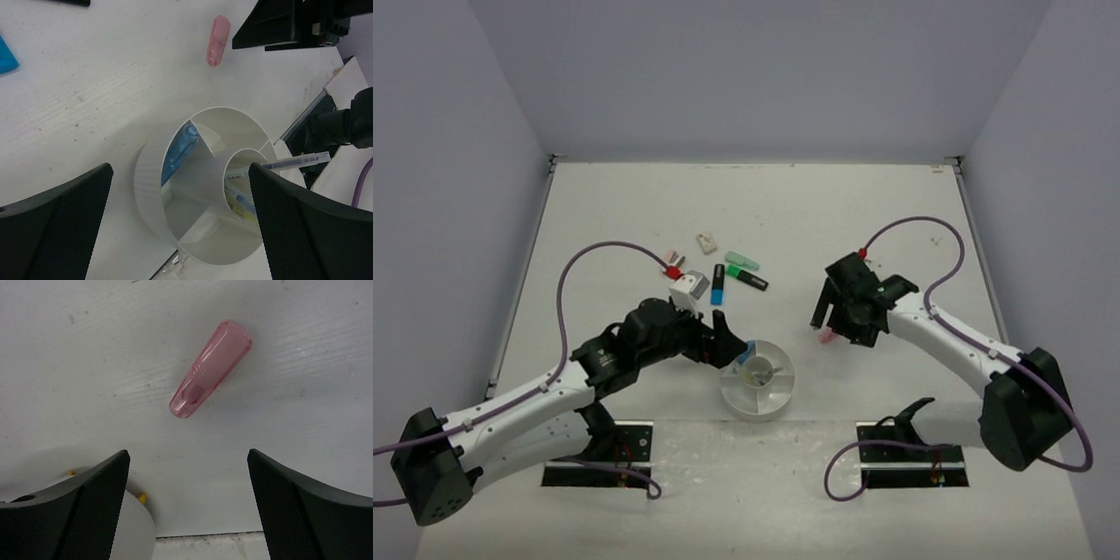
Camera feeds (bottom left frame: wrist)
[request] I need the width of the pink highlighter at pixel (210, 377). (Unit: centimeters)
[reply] 2.5 centimeters
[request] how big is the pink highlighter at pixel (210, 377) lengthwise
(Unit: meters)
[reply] 0.087 meters
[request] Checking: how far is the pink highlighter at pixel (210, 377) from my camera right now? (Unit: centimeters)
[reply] 17.3 centimeters
